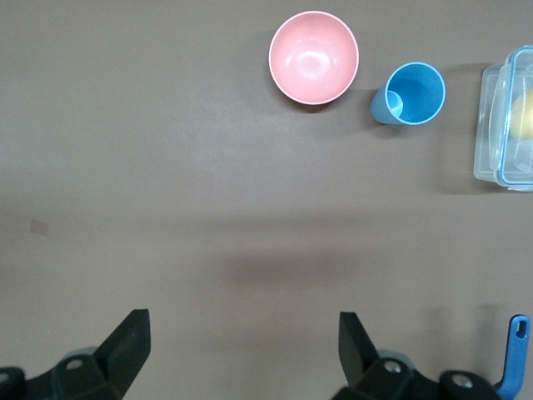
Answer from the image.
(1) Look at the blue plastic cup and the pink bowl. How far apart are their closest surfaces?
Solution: About 37 millimetres.
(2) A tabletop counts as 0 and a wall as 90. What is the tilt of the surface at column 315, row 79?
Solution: About 9°.
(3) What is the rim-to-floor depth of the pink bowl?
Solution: About 40 millimetres.
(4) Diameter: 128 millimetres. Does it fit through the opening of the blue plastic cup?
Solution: Nope.
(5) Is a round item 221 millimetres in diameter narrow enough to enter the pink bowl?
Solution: Nope.
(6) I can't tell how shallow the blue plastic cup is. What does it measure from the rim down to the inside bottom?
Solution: About 100 millimetres.
